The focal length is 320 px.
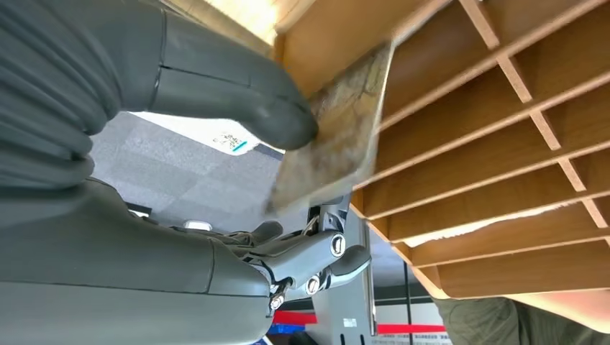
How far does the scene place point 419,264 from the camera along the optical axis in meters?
0.225

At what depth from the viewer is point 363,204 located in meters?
0.211

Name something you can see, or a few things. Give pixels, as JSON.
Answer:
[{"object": "patterned room key card", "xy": [338, 136]}]
